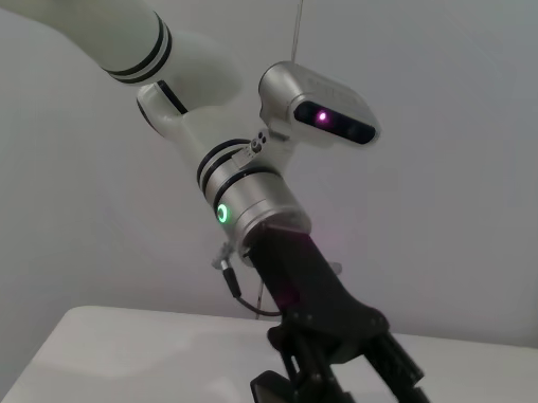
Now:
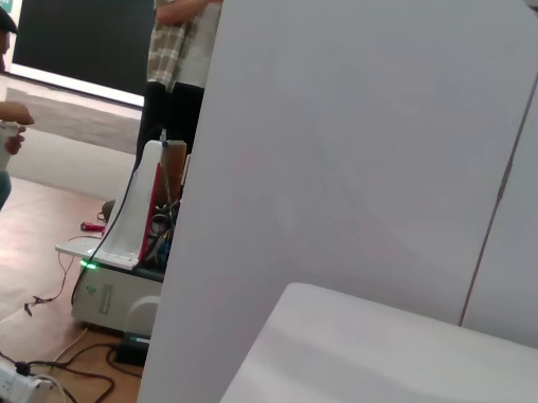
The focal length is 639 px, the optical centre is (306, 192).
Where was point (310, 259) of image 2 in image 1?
[93, 280]
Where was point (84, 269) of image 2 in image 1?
out of view
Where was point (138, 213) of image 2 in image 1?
out of view
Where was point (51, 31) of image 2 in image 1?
out of view
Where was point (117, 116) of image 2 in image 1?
out of view
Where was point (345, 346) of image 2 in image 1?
[122, 371]
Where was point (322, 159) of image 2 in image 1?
[88, 174]
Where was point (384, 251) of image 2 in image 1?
[170, 258]
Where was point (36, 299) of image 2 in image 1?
out of view
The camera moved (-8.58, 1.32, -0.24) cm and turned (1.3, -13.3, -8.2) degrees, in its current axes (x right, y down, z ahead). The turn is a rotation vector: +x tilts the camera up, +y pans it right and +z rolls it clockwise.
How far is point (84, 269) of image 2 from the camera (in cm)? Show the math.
In image 1: out of view, so can't triangulate
Depth by eye ≈ 185.8 cm
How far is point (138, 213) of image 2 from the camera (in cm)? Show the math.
In image 1: out of view, so can't triangulate
Depth by eye ≈ 190.2 cm
